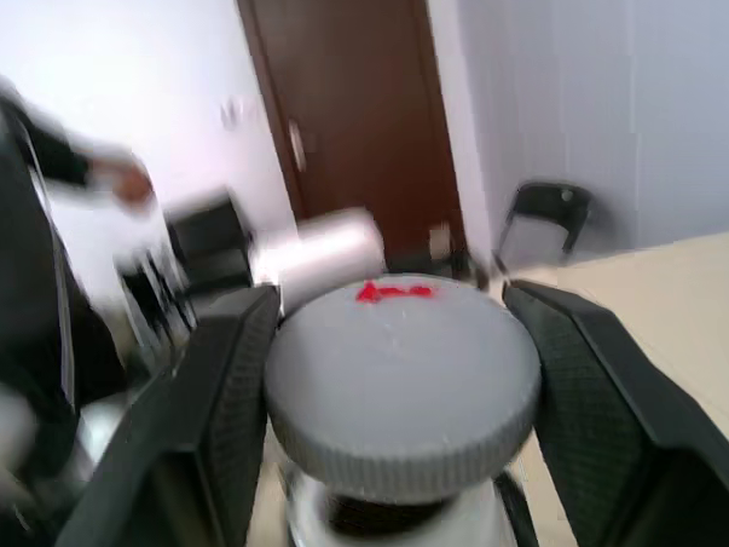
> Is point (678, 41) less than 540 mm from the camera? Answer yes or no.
no
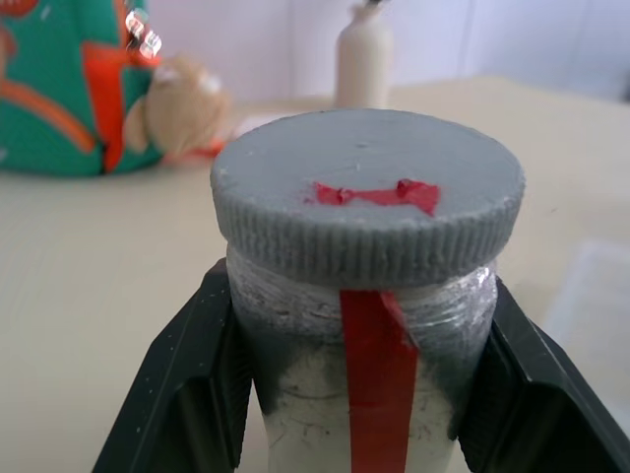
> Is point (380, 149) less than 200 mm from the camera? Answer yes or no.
yes
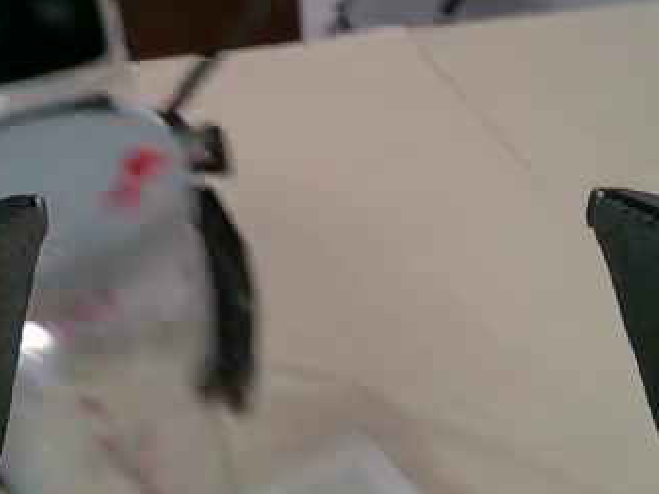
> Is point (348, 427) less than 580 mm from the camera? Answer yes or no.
yes
